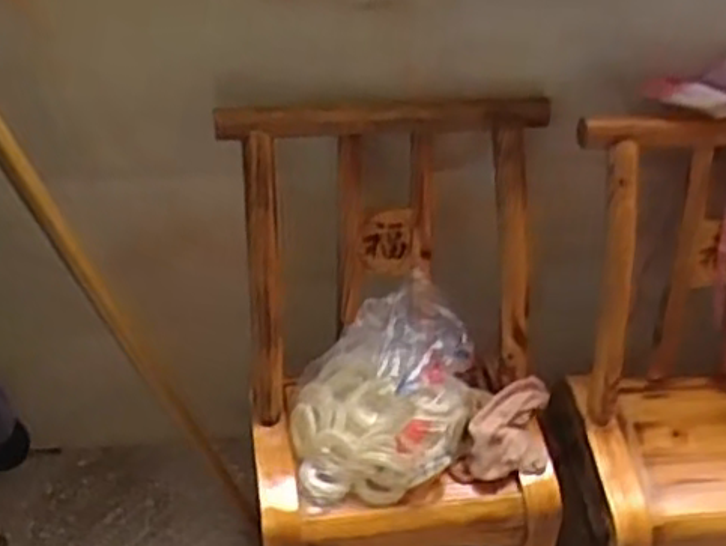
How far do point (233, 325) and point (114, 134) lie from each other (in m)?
0.360

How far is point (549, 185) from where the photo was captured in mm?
1156

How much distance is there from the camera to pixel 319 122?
1.098m

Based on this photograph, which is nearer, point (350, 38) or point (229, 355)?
point (350, 38)

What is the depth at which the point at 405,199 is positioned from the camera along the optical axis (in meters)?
1.157

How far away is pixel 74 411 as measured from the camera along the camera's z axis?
4.807 feet

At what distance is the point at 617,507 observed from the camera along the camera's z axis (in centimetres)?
116.7

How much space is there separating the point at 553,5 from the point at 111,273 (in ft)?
2.322

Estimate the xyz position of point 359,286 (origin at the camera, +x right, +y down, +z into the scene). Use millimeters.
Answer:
(-4, 19, 1194)

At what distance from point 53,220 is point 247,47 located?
0.311m

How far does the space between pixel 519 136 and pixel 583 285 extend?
26.1 cm

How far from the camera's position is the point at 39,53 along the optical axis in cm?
108.0

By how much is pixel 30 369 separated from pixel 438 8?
835 millimetres

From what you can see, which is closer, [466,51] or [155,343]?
[466,51]

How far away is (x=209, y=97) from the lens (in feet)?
3.825

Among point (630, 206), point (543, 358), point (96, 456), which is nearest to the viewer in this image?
point (630, 206)

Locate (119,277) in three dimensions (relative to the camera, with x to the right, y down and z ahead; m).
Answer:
(-0.355, 0.009, 1.314)

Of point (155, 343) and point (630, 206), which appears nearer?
point (630, 206)

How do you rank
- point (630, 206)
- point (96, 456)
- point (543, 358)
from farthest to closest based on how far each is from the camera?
point (96, 456)
point (543, 358)
point (630, 206)

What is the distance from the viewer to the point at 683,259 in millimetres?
1179

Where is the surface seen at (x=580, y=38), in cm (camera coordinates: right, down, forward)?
(27.1, -28.8, 112.6)

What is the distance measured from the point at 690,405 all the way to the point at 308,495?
560 mm

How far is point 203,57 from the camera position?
1.123 metres
